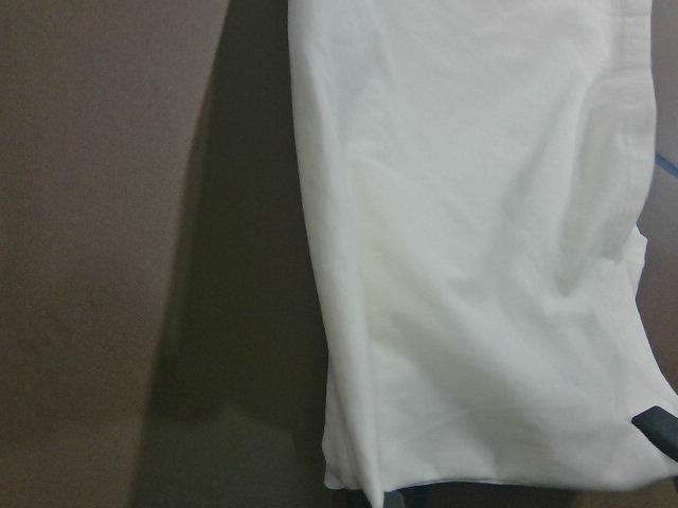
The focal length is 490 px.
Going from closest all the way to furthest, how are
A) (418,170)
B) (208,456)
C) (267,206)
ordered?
(208,456), (267,206), (418,170)

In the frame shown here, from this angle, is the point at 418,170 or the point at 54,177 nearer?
the point at 54,177

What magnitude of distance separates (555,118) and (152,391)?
305 mm

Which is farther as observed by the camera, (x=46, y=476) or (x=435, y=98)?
(x=435, y=98)

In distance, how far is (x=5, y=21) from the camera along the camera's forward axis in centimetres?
18.2

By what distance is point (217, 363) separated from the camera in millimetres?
210

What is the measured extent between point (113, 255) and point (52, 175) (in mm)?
37

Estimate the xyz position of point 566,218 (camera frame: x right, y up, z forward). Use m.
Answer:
(0.150, 0.025, 0.327)

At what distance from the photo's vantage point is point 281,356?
22.5 centimetres

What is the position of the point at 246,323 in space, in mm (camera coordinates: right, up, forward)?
(-41, -29, 218)

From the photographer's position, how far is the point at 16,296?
175 millimetres

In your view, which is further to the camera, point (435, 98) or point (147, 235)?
point (435, 98)

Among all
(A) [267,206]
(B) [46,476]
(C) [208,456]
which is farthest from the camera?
(A) [267,206]

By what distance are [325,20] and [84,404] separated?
0.660 ft

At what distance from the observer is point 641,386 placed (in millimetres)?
296

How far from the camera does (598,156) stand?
352 mm

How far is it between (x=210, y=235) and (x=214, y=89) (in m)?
0.066

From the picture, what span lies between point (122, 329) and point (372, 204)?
125mm

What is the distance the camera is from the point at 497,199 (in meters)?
0.289

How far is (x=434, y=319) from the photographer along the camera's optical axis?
0.809 feet

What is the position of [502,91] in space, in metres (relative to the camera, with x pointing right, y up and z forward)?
(0.105, 0.106, 0.316)

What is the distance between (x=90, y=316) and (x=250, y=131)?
10.5cm

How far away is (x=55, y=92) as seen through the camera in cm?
18.8
